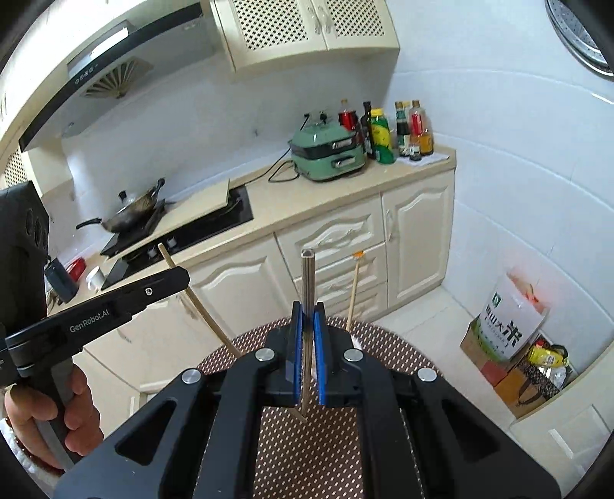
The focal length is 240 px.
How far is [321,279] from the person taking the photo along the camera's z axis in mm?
923

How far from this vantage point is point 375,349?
0.404 m

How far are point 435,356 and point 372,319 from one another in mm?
402

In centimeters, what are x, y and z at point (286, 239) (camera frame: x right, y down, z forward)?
(-6.4, -3.7, 78.4)

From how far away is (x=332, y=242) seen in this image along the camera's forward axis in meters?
0.846

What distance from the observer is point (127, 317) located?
0.099 m

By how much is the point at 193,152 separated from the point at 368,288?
108.8 cm

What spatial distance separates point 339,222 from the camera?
2.656 feet

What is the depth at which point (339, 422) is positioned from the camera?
0.307 m

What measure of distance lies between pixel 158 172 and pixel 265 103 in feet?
2.147

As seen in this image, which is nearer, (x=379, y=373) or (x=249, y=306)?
(x=379, y=373)

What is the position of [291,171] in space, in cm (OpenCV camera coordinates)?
(-7.2, -38.6, 111.5)

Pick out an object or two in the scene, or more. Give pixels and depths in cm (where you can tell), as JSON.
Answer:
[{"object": "wok", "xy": [134, 207], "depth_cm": 75.5}, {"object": "wooden chopstick", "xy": [200, 307]}, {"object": "rice bag", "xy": [507, 326]}, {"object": "metal chopstick", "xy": [308, 276], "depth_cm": 10.8}]

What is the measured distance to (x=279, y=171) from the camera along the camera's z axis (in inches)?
45.08

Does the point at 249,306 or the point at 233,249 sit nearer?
the point at 233,249

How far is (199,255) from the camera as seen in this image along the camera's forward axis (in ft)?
2.332

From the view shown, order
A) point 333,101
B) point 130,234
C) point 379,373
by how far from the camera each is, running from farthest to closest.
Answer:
point 333,101
point 130,234
point 379,373

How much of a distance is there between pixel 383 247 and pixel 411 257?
0.670ft
